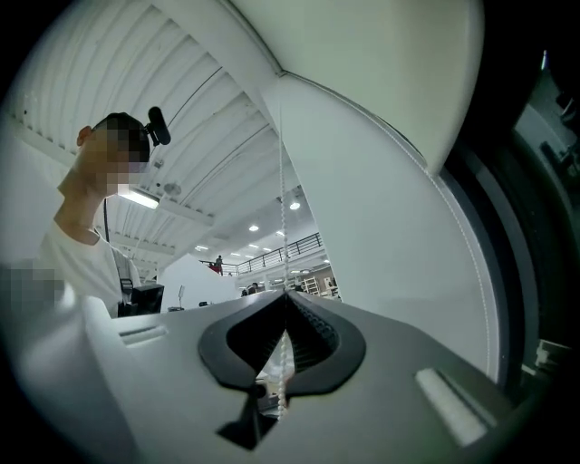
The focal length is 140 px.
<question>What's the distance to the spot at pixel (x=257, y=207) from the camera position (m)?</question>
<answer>2.000 meters</answer>
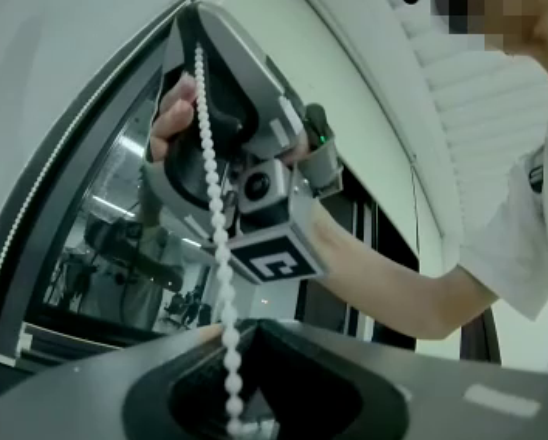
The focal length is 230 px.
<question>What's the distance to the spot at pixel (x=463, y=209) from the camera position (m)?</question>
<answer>2.591 meters</answer>
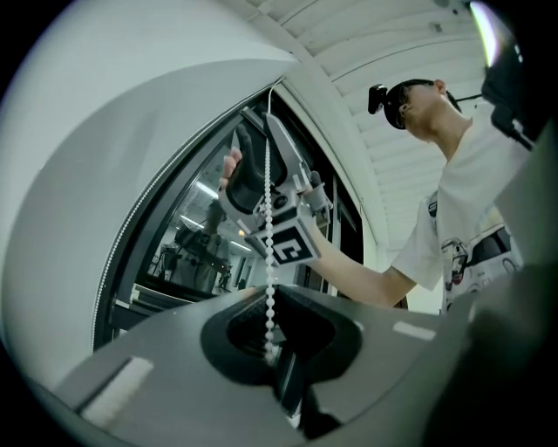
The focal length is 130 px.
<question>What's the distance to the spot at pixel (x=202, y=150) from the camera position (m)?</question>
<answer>0.336 meters</answer>
